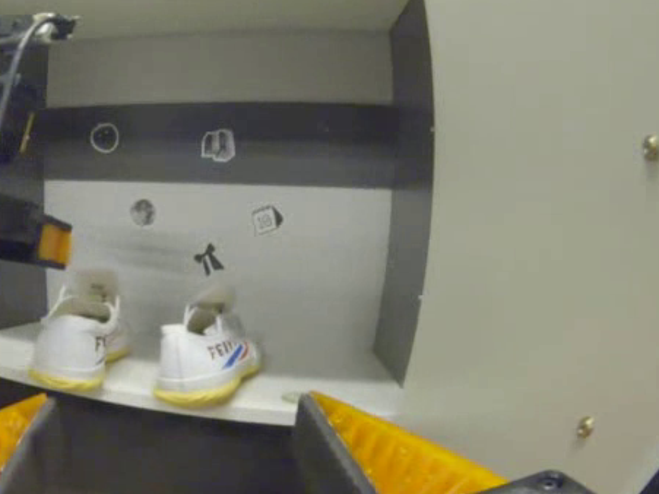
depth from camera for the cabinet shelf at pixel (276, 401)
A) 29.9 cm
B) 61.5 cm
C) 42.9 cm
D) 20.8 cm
C
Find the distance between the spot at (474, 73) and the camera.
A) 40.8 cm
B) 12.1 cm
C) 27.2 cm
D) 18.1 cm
C
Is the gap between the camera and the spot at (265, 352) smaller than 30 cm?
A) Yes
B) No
B
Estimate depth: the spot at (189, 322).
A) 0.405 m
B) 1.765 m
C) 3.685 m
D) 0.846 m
A
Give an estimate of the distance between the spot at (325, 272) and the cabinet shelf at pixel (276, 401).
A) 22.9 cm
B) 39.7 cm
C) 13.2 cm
A
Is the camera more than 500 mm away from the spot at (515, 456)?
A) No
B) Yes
A
